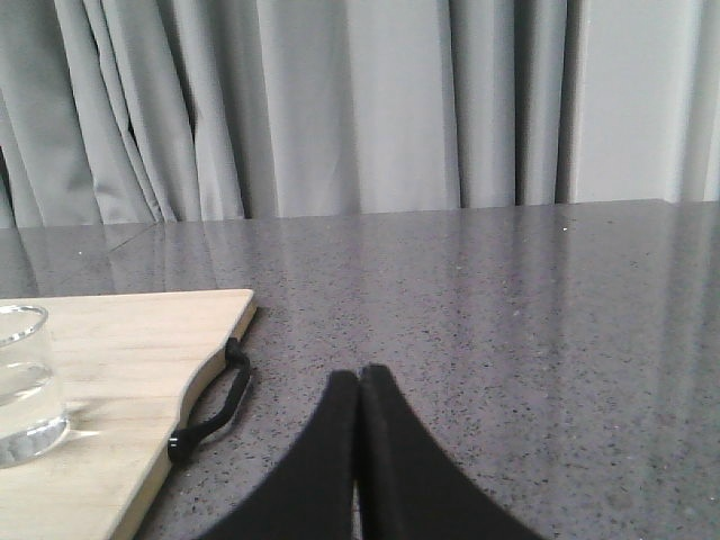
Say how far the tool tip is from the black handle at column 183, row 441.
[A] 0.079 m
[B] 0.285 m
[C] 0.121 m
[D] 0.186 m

[D] 0.186 m

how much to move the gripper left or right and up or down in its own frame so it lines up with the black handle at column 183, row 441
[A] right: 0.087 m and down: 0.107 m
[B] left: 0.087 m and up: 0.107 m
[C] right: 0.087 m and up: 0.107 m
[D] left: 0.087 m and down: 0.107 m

[D] left: 0.087 m and down: 0.107 m

